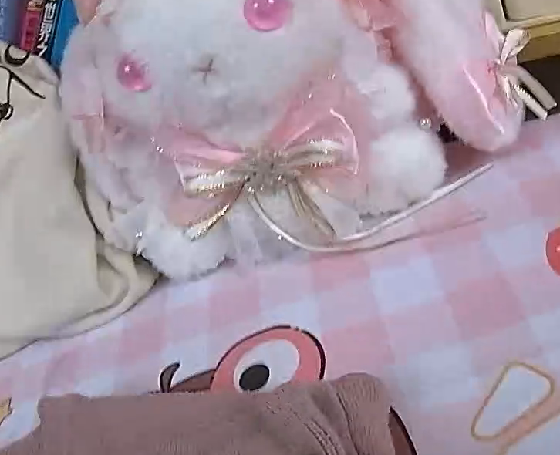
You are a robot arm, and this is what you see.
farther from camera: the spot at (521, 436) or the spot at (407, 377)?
The spot at (407, 377), I'd say.
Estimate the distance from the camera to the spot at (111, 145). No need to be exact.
26 cm, roughly.
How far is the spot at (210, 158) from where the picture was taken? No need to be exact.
I'd say 25 cm.
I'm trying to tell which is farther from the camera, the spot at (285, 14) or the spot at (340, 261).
The spot at (340, 261).
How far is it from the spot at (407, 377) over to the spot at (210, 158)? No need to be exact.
About 12 cm apart.
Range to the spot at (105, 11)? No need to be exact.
23 cm, roughly.
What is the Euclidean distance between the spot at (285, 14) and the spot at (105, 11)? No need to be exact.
roughly 8 cm
